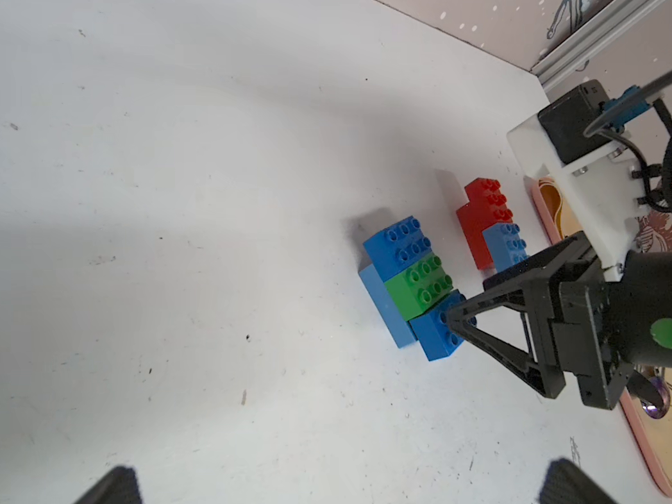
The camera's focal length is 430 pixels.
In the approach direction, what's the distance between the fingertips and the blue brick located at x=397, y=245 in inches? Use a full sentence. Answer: Looking down the gripper's axis, the fingertips are behind the blue brick located at x=397, y=245 by 8.8 in.
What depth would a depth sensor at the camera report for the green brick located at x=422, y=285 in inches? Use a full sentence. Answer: Along the camera's viewing axis, the green brick located at x=422, y=285 is 12.6 in out.
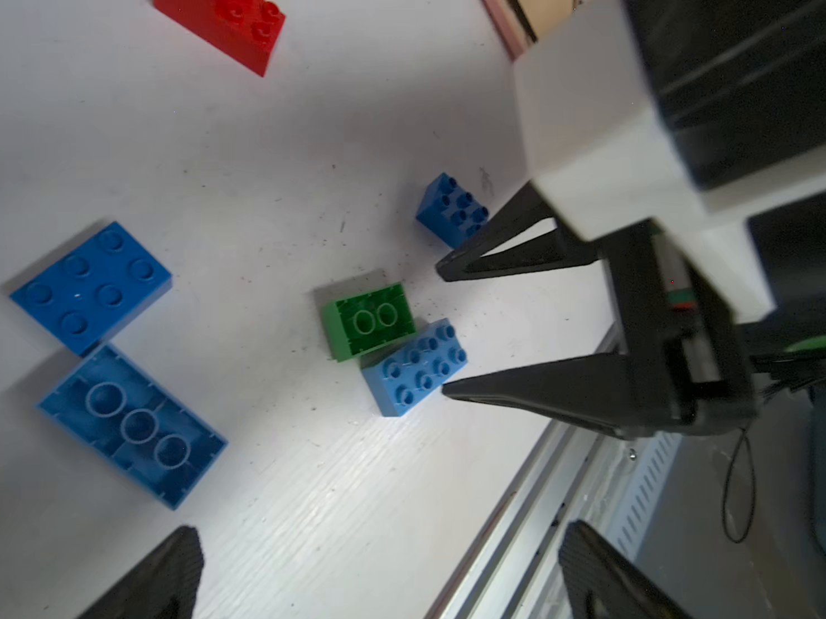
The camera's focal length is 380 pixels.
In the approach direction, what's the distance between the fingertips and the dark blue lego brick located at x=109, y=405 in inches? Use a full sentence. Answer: Looking down the gripper's axis, the fingertips are behind the dark blue lego brick located at x=109, y=405 by 2.4 in.
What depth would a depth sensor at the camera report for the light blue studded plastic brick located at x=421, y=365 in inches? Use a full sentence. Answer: Along the camera's viewing axis, the light blue studded plastic brick located at x=421, y=365 is 9.0 in out.
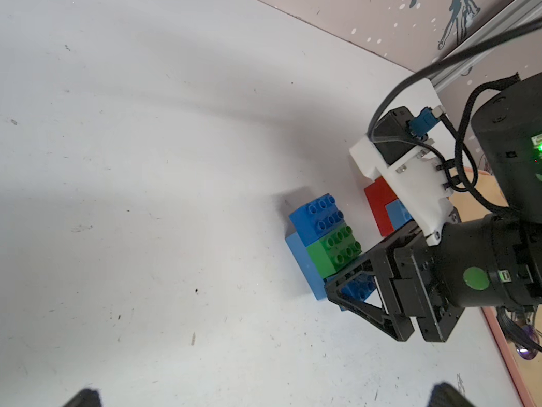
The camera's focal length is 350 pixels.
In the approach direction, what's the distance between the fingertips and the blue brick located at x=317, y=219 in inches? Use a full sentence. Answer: Looking down the gripper's axis, the fingertips are behind the blue brick located at x=317, y=219 by 8.8 in.
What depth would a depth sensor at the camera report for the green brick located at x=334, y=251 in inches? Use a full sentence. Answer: Along the camera's viewing axis, the green brick located at x=334, y=251 is 12.7 in out.
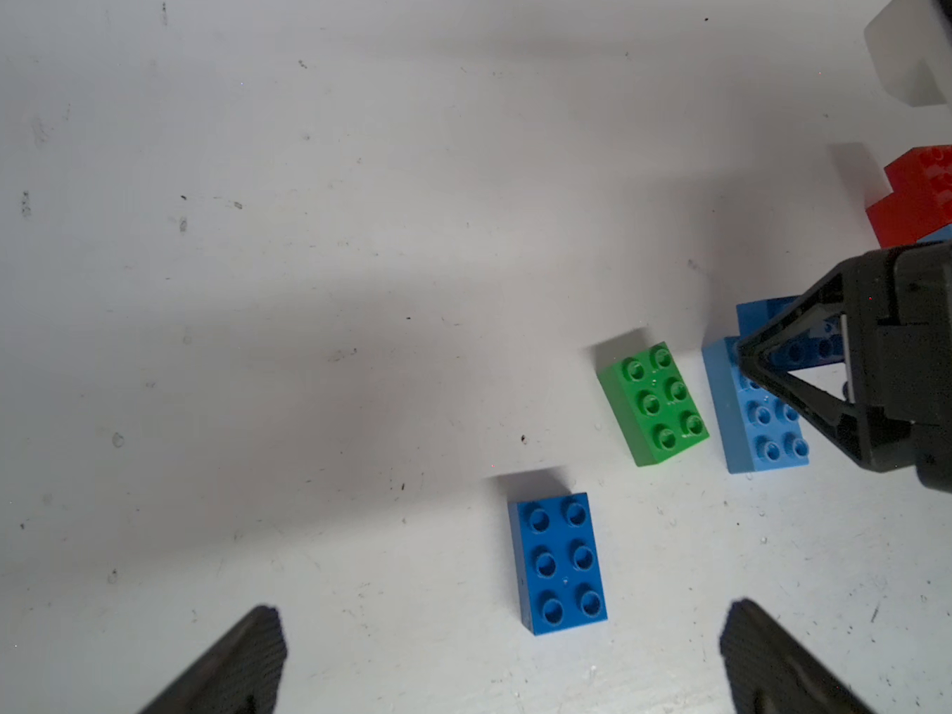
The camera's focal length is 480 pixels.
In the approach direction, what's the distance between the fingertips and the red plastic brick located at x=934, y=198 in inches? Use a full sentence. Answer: Looking down the gripper's axis, the fingertips are behind the red plastic brick located at x=934, y=198 by 8.7 in.
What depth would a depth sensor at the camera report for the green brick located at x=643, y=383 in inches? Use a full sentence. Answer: Along the camera's viewing axis, the green brick located at x=643, y=383 is 8.9 in out.
